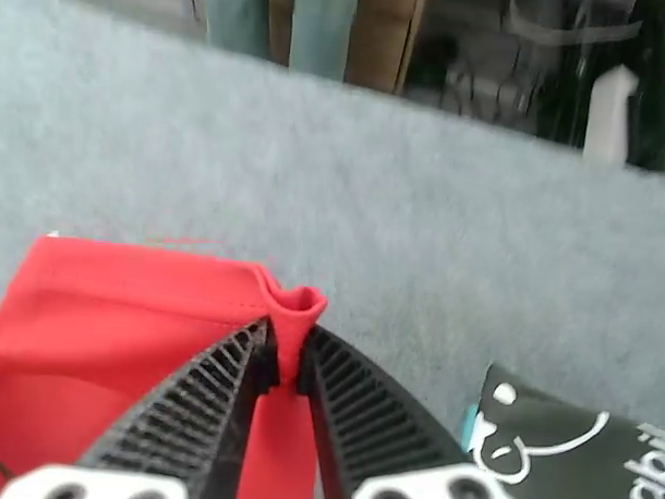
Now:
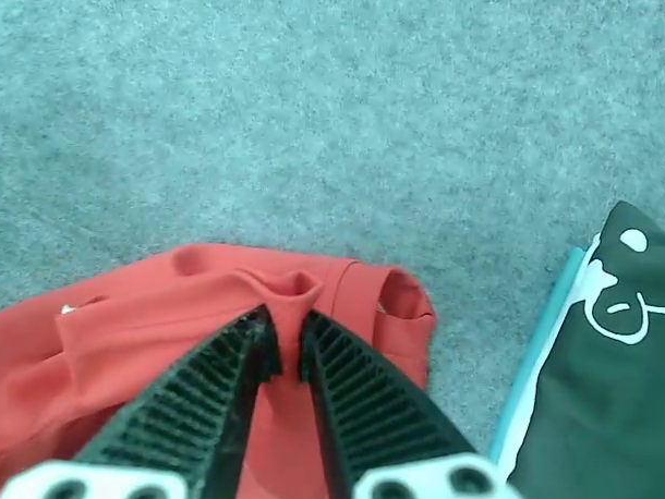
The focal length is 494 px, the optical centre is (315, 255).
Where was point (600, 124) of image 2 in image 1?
[475, 304]
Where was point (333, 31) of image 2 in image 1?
[265, 252]
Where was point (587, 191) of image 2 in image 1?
[475, 356]
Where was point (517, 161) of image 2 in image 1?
[416, 337]
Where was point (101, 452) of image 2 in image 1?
on the gripper
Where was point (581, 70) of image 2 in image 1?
[453, 265]
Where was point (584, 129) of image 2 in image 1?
[464, 308]
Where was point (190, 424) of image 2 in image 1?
on the gripper
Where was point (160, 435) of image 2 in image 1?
on the gripper
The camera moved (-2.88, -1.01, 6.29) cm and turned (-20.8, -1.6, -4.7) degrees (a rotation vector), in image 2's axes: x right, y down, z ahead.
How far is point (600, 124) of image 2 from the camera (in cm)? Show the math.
Match in image 1: (475, 304)
Lens distortion: small
Without the rotation = (475, 304) rotated by (20.8, 1.6, 4.7) degrees = (498, 136)
Parallax in x = 498 − 600 = -102 px
Pixels from centre = 498 − 315 = 183 px
Depth = (focal length × move right − pixels from centre × move ahead) ÷ parallax = (494 × (-2.88) − 183 × 6.29) ÷ (-102) = (-1422.72 − 1151.07) ÷ (-102) = -2573.79 ÷ (-102) = 25.2 cm
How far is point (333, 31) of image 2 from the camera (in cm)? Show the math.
Match in image 1: (265, 252)
Lens distortion: small
Without the rotation = (265, 252) rotated by (20.8, 1.6, 4.7) degrees = (284, 60)
Parallax in x = 284 − 333 = -49 px
Pixels from centre = 284 − 315 = -31 px
Depth = (focal length × move right − pixels from centre × move ahead) ÷ parallax = (494 × (-2.88) − (-31) × 6.29) ÷ (-49) = (-1422.72 − (-194.99)) ÷ (-49) = -1227.73 ÷ (-49) = 25.1 cm
